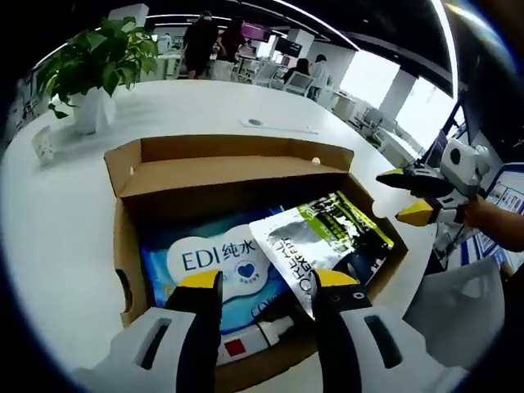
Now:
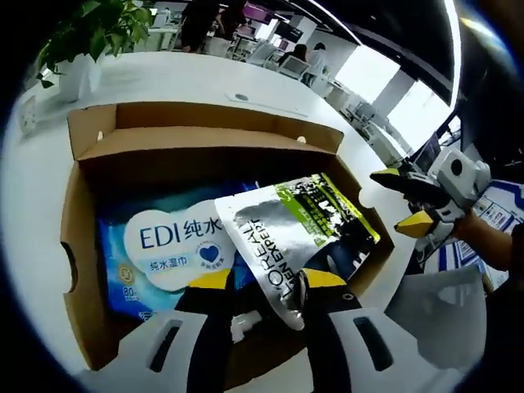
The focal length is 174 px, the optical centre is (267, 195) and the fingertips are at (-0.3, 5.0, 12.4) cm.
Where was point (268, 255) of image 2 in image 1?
[298, 267]
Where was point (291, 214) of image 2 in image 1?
[314, 231]
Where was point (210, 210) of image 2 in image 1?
[244, 233]
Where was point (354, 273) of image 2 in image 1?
[371, 277]
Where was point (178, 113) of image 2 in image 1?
[199, 145]
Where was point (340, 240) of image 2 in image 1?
[357, 249]
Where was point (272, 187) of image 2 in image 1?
[295, 209]
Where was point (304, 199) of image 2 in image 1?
[324, 217]
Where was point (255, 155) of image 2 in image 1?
[277, 183]
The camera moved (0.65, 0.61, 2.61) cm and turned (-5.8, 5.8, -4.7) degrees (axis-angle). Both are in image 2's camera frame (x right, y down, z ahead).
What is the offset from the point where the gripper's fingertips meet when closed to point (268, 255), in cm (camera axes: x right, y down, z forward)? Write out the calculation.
Match in image 1: (298, 267)
Lens distortion: small
Without the rotation = (298, 267) rotated by (5.8, -5.8, 4.7) degrees = (274, 248)
Disparity in y = 248 - 255 = -7 px, too small to triangulate
Depth by eye ≈ 12.3 cm
Right of the camera ≈ 0.0 cm
Down from the camera ≈ 4.5 cm
Offset = (right, down, depth) - fingertips = (0.0, 4.5, 12.3) - (-0.3, 5.0, 12.4) = (0.3, -0.5, -0.1) cm
If I closed now, would that point be between the fingertips? yes
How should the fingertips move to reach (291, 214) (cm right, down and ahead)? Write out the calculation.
Match in image 1: (314, 231)
Lens distortion: small
Without the rotation = (314, 231) rotated by (5.8, -5.8, 4.7) degrees = (293, 215)
Disparity in x = 293 - 291 = 2 px, too small to triangulate
Depth by eye ≈ 15.9 cm
Right of the camera = (x - centre x) × depth / focal length = (291 - 267) × 15.9 / 174 = 2.2 cm
Down from the camera = (y - centre y) × depth / focal length = (214 - 195) × 15.9 / 174 = 1.7 cm
Offset = (right, down, depth) - fingertips = (2.2, 1.7, 15.9) - (-0.3, 5.0, 12.4) = (2.5, -3.3, 3.5) cm
If I closed now, would that point be between the fingertips? no
